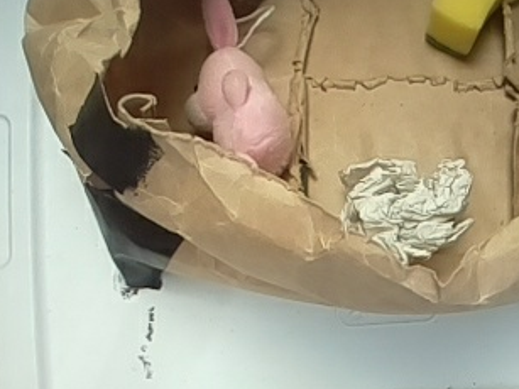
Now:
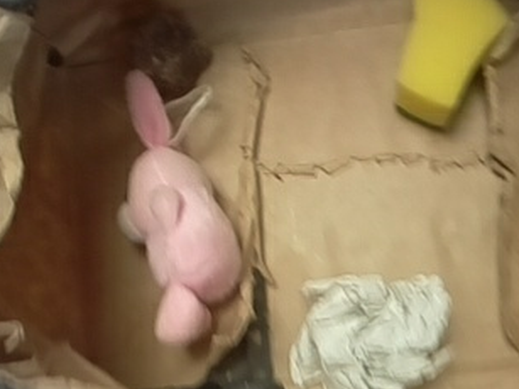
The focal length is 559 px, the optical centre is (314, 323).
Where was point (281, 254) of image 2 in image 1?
[322, 151]
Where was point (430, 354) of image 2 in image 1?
[455, 223]
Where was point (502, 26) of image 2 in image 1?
out of view
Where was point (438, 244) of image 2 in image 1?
[459, 152]
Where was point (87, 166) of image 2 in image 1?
[154, 71]
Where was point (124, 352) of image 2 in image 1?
hidden
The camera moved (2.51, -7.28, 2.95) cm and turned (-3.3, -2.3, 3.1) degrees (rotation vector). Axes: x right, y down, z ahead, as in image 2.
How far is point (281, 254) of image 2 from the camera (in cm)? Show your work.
Match in image 1: (322, 151)
Lens distortion: small
Without the rotation = (322, 151) rotated by (3.3, 2.3, -3.1) degrees = (334, 114)
Shift in y = 114 - 254 = -140 px
Pixels from centre = 114 - 323 = -209 px
Depth = (focal length * move down - pixels from centre * move ahead) / shift = (559 * (-7.28) - (-209) * 2.95) / (-140) = (-4069.52 - (-616.55)) / (-140) = -3452.97 / (-140) = 24.7 cm
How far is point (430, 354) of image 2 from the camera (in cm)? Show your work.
Match in image 1: (455, 223)
Lens distortion: small
Without the rotation = (455, 223) rotated by (3.3, 2.3, -3.1) degrees = (474, 180)
Shift in y = 180 - 354 = -174 px
Pixels from centre = 180 - 323 = -143 px
Depth = (focal length * move down - pixels from centre * move ahead) / shift = (559 * (-7.28) - (-143) * 2.95) / (-174) = (-4069.52 - (-421.85)) / (-174) = -3647.67 / (-174) = 21.0 cm
